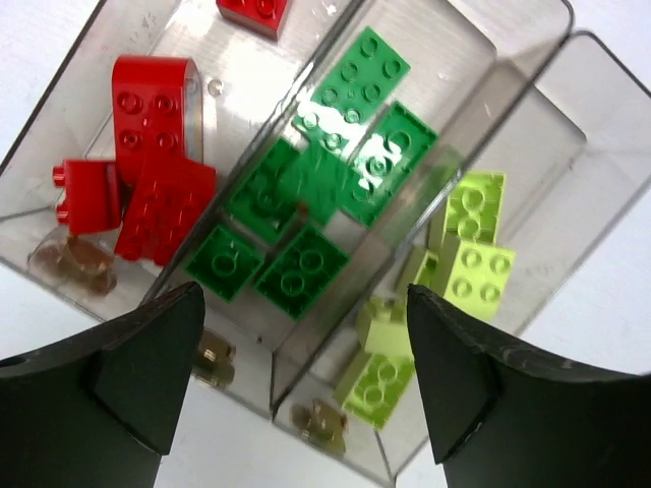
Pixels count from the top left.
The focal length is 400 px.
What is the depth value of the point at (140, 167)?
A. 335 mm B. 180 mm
B
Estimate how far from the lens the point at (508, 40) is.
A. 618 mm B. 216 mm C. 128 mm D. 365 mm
B
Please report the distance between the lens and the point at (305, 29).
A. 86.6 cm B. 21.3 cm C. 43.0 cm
B
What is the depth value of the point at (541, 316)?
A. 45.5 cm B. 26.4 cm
B
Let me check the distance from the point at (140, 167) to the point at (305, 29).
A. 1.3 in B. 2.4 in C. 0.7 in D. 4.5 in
D
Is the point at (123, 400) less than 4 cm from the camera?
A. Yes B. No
B
